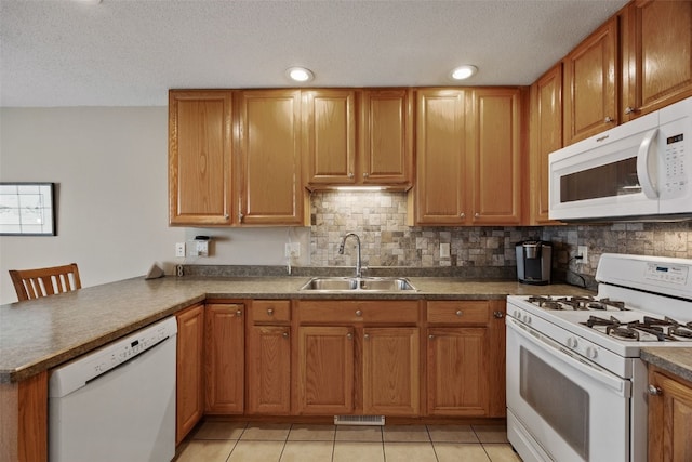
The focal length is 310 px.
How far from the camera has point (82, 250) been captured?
8.48ft

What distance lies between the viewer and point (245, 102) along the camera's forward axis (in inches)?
87.7

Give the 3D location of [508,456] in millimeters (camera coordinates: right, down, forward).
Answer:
(892, 1233, 1721)

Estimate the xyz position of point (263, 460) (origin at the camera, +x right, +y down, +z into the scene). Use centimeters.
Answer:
(-45, 124, 169)

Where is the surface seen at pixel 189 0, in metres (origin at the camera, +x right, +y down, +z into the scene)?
(-0.70, -1.03, 1.40)

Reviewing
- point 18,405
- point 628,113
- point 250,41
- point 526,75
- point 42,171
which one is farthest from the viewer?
point 42,171

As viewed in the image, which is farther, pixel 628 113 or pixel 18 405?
pixel 628 113

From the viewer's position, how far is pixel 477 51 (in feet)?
5.87

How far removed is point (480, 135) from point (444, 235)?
0.77m

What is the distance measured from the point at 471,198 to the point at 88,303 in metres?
2.36

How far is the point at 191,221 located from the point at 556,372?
231 cm

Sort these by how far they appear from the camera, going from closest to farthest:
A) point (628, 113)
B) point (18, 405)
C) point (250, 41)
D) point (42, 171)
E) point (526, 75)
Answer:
1. point (18, 405)
2. point (628, 113)
3. point (250, 41)
4. point (526, 75)
5. point (42, 171)

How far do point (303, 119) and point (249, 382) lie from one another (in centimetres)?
176

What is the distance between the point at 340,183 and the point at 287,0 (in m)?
1.09

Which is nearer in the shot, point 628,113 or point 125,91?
point 628,113

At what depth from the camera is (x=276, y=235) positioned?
255cm

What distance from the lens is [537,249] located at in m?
2.08

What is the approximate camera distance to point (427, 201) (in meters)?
2.19

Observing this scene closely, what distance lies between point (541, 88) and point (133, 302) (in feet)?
9.07

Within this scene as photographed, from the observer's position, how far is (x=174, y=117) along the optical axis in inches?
88.2

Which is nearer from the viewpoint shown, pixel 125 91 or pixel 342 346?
pixel 342 346

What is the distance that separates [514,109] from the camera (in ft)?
7.14

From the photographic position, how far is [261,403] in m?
1.93
